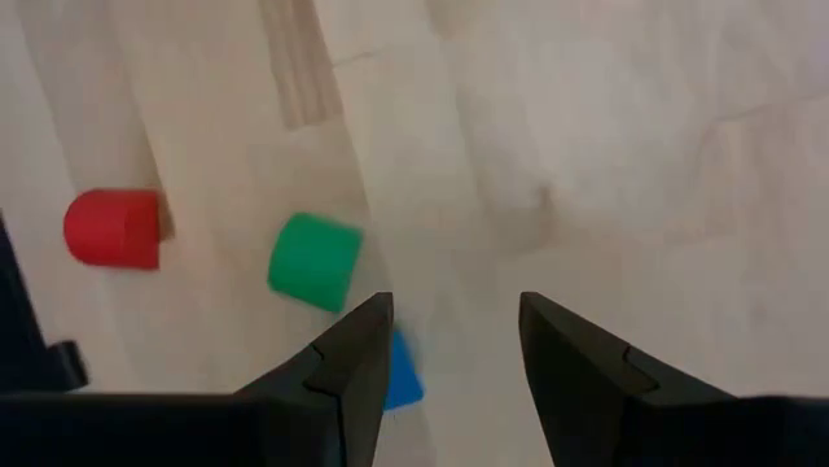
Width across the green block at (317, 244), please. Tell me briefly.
Width-wise, the green block at (317, 244) comes in at 3.2 cm.
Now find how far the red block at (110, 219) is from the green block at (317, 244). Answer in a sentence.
A string stretched from the green block at (317, 244) to the red block at (110, 219) would measure 9.2 cm.
